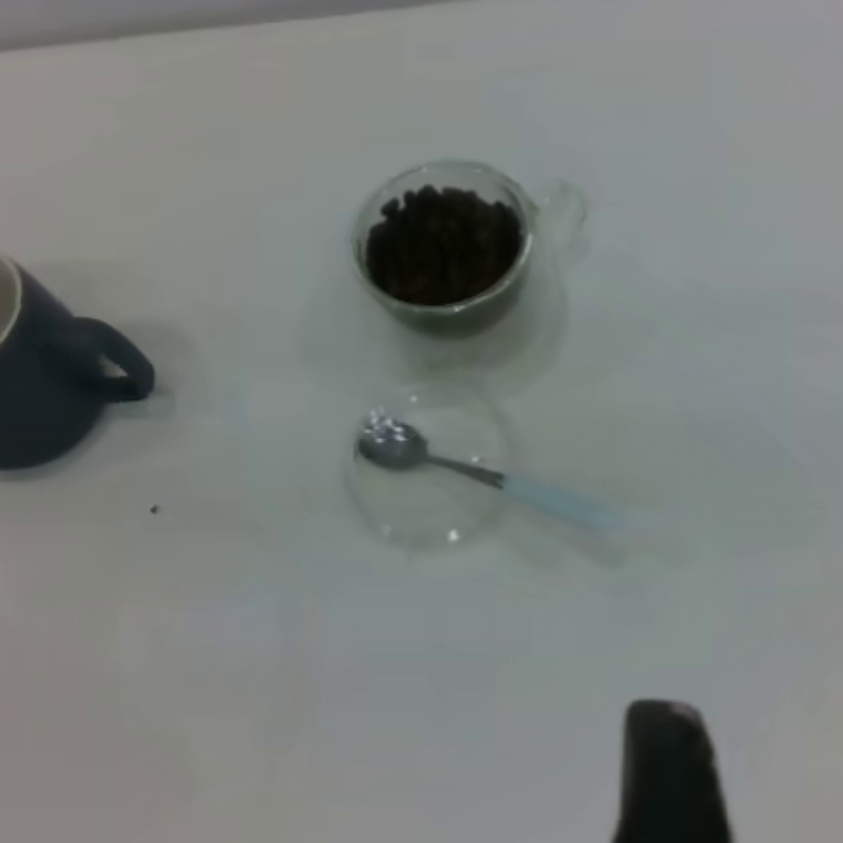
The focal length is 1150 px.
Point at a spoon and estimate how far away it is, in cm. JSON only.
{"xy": [393, 445], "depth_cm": 56.4}
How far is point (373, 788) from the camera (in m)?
0.495
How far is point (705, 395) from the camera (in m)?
0.557
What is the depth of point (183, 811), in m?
0.504
